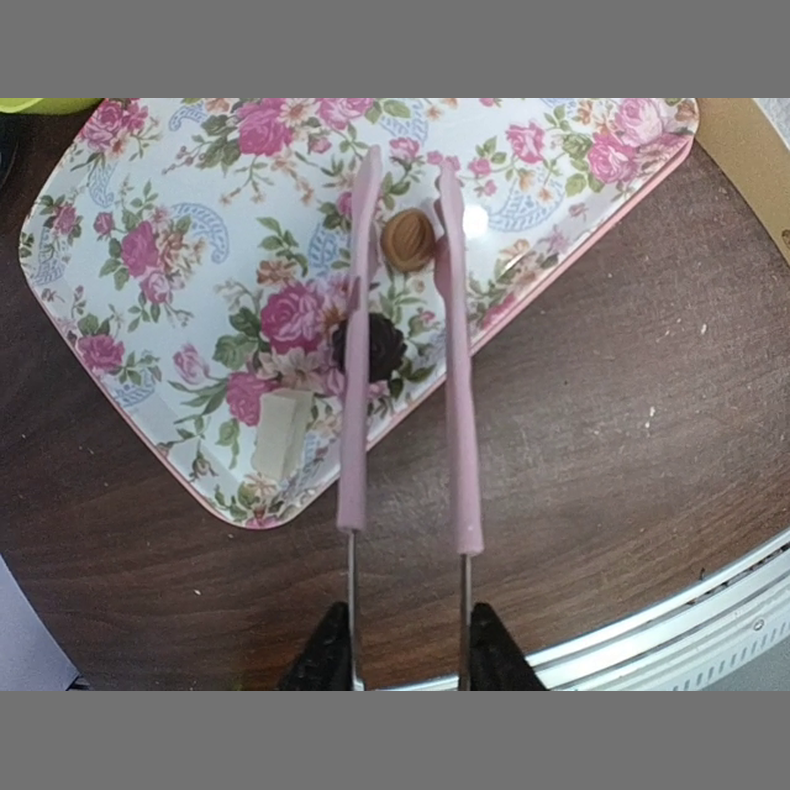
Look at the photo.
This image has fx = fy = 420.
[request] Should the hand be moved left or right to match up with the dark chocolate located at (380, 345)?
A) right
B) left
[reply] B
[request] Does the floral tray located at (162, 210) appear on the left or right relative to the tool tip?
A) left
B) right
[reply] A
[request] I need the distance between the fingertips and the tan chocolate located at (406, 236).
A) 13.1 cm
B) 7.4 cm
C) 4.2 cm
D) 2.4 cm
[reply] A
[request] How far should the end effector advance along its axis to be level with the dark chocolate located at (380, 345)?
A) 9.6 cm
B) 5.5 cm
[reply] A
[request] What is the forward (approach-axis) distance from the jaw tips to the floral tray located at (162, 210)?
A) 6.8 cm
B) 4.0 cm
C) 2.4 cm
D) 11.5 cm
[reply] D
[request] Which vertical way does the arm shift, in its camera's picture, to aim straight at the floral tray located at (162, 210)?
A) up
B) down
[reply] A
